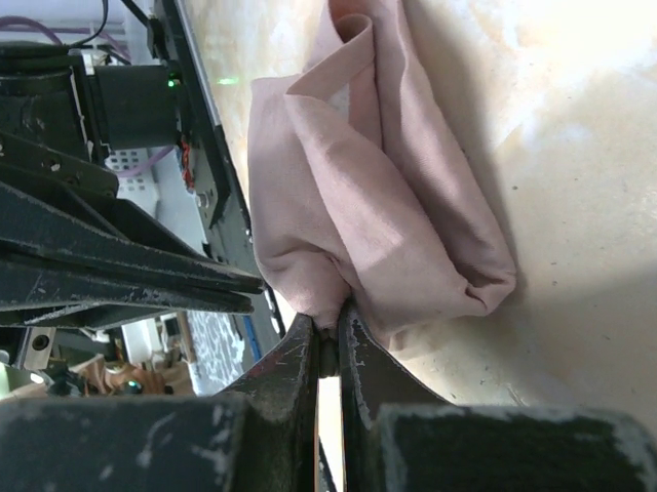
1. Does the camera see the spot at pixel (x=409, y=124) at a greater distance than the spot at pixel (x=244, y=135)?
Nope.
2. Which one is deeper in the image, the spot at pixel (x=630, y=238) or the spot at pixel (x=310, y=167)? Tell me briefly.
Probably the spot at pixel (x=310, y=167).
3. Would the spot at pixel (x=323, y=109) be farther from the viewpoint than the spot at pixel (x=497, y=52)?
Yep.
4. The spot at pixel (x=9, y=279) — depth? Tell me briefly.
It's roughly 0.114m from the lens.
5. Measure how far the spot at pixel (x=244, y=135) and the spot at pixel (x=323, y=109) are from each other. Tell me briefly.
roughly 0.163m
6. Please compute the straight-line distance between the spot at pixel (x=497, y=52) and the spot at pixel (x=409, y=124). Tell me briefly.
About 0.026m.
